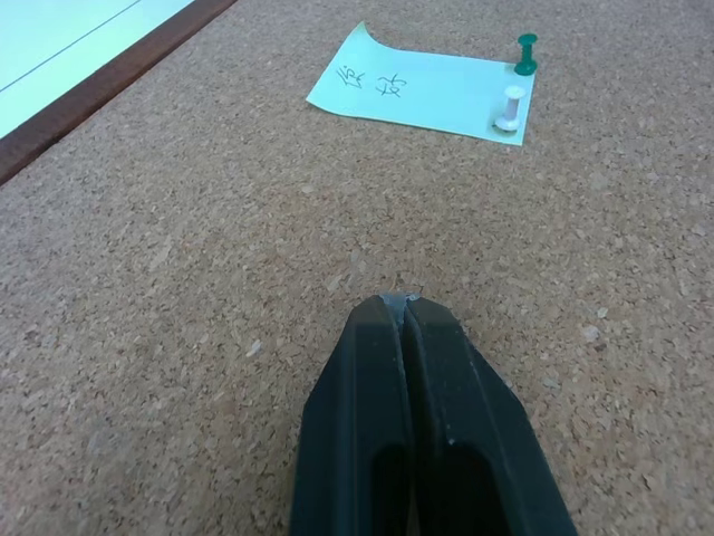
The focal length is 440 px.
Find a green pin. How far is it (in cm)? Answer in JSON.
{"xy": [527, 55], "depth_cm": 16.2}
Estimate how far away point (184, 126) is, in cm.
15.7
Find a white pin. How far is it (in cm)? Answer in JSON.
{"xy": [510, 108], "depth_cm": 14.0}
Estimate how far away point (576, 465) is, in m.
0.085
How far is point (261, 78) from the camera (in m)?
0.174
